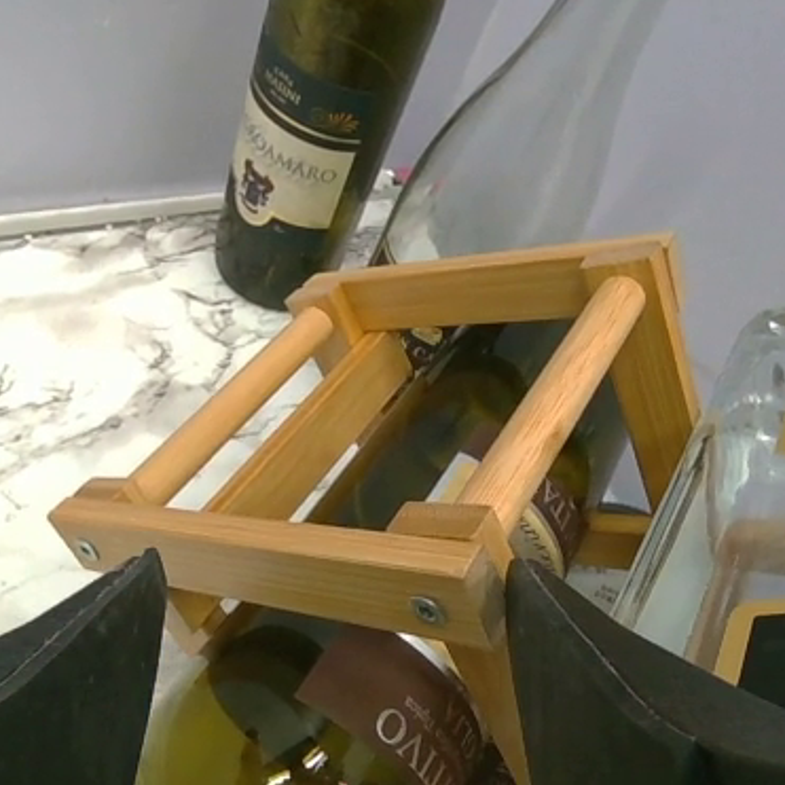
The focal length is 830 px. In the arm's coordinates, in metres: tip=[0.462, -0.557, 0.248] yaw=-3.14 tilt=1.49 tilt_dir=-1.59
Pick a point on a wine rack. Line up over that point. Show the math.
Wine rack: at (428, 578)
Going straight down, the gripper lands at: (272, 671)
Gap right in the image ≈ 0.014 m
Gap up in the image ≈ -0.002 m
Image right, in the arm's axes = (cos(yaw), sin(yaw)) = (cos(-3.14), sin(-3.14)) = (-1.000, -0.002)
Image up, in the arm's axes = (-sin(yaw), cos(yaw)) = (0.002, -1.000)
Move = gap right × image right + gap up × image up = 0.014 × (-1.000, -0.002) + (-0.002) × (0.002, -1.000) = (-0.014, 0.002) m
New position = tip + move = (0.462, -0.557) + (-0.014, 0.002) = (0.448, -0.555) m
Distance to move = √((-0.014)² + 0.002²) = 0.014 m
Lined up to begin with (within 0.02 m)? 0.014 < 0.02, so yes
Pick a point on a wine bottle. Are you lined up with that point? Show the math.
Wine bottle: at (352, 20)
Going straight down, the gripper lands at: (272, 671)
Gap right in the image ≈ 0.011 m
Gap up in the image ≈ 0.287 m
Image right, in the arm's axes = (cos(yaw), sin(yaw)) = (cos(-3.14), sin(-3.14)) = (-1.000, -0.002)
Image up, in the arm's axes = (-sin(yaw), cos(yaw)) = (0.002, -1.000)
Move = gap right × image right + gap up × image up = 0.011 × (-1.000, -0.002) + 0.287 × (0.002, -1.000) = (-0.010, -0.287) m
New position = tip + move = (0.462, -0.557) + (-0.010, -0.287) = (0.452, -0.844) m
Distance to move = √((-0.010)² + (-0.287)²) = 0.287 m
Lined up (within 0.02 m)? 0.287 ≥ 0.02, so no
